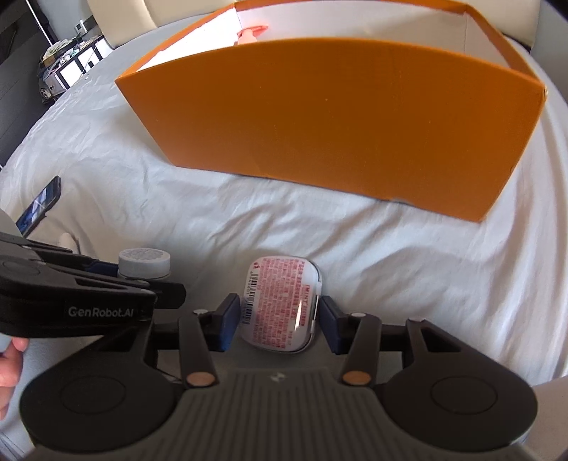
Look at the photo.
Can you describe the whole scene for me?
A black gripper is reaching over a wrinkled, pale sheet, with a small red-and-white printed item between its fingertips. Behind it is a large orange box with a white inside, and part of a hand shows at the left edge.
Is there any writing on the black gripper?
Yes, there is.
Range to the spot at pixel 410,128, in centimeters? Just the number.
12
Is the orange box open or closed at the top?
The orange box is open at the top.
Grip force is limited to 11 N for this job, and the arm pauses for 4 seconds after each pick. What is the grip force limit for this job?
11 N
Not the pixel distance, the real one: how far is the orange box at 330,117 from the bed sheet at 142,199, in centimeters? Just the number.
21
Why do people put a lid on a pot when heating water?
A lid traps heat and steam, so the water boils sooner.
From where the camera sits, does the orange box at 330,117 lie nearer than the bed sheet at 142,199?
yep
